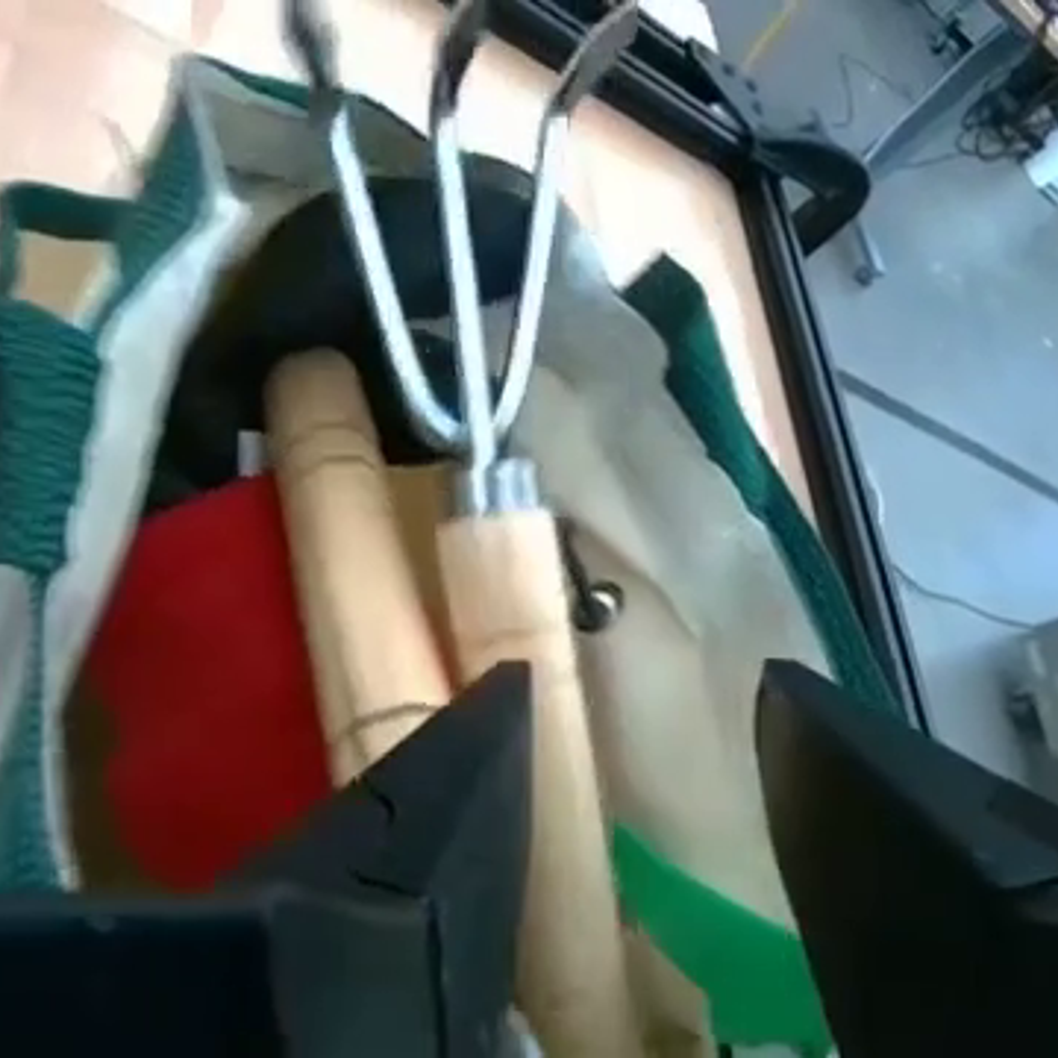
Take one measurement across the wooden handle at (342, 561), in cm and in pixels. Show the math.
True size ≈ 1.5 cm
Opposite edges: (296, 572), (399, 550)
Apparent size = √((399 - 296)² + (572 - 550)²) = 105 px
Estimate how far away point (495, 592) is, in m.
0.125
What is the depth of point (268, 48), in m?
0.348
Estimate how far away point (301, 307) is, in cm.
13.8
